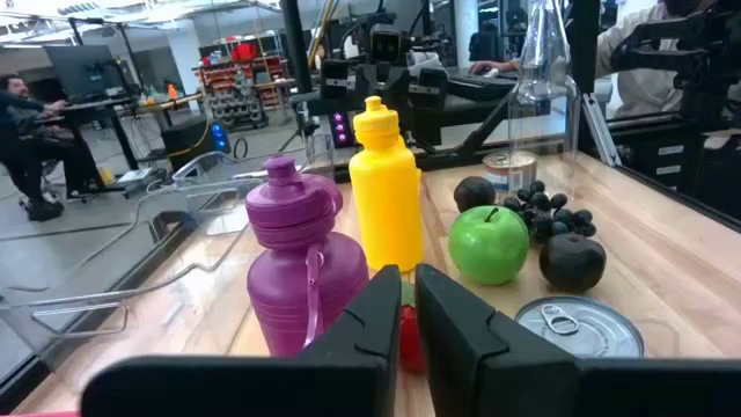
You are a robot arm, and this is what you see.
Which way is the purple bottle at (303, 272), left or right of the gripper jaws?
left
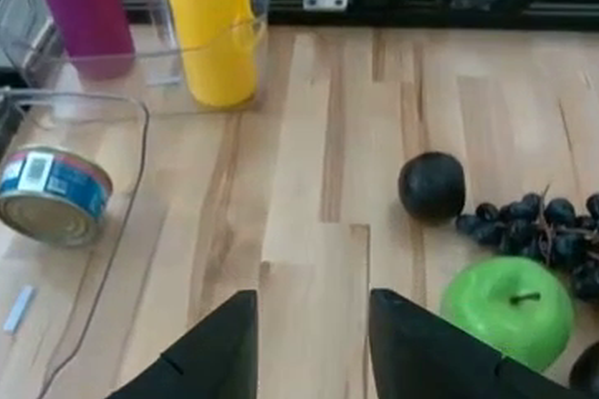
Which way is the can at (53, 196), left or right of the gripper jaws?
left
